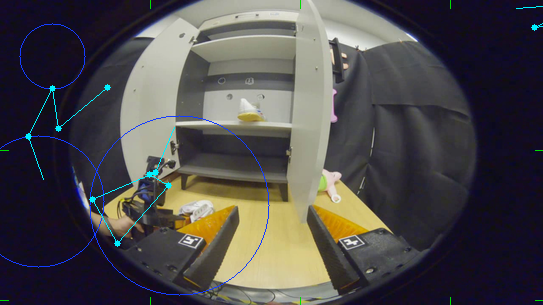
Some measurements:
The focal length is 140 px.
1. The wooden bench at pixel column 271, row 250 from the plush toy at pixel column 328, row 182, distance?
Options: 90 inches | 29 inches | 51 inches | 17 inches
17 inches
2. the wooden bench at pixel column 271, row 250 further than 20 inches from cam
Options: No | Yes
No
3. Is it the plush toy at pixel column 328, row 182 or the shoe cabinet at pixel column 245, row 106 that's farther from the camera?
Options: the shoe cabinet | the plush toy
the plush toy
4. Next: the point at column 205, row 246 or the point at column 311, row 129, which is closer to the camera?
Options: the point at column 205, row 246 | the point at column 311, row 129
the point at column 205, row 246
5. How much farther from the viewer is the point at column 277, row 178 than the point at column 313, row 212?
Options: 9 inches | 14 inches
14 inches
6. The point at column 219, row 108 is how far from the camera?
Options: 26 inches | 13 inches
26 inches
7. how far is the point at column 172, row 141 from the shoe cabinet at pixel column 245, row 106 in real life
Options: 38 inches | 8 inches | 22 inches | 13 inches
13 inches
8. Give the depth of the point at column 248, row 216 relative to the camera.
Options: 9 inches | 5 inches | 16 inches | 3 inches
16 inches
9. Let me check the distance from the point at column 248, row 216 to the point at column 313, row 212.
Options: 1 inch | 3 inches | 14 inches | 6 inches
14 inches
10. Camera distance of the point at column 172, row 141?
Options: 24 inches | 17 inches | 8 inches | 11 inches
17 inches
